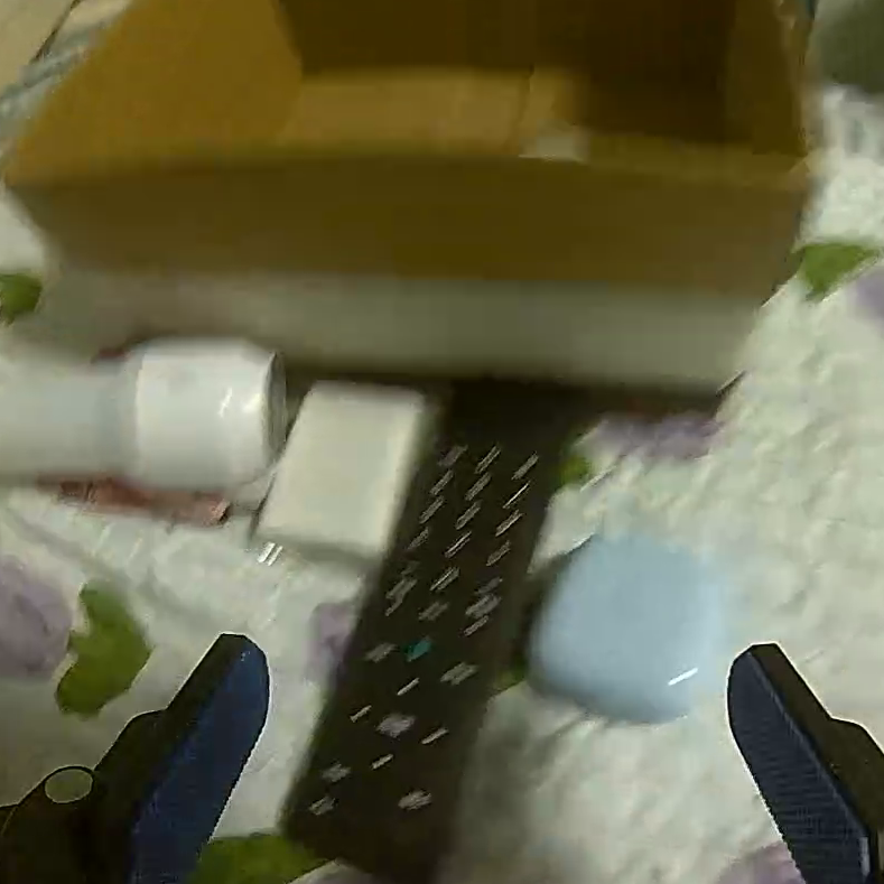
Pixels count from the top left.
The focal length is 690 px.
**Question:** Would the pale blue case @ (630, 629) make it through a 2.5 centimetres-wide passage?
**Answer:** No.

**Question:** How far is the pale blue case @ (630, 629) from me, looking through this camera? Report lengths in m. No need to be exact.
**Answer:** About 0.17 metres.

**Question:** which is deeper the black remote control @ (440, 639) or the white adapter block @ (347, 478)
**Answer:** The white adapter block.

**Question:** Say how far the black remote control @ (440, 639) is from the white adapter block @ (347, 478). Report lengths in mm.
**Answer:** About 55 millimetres.

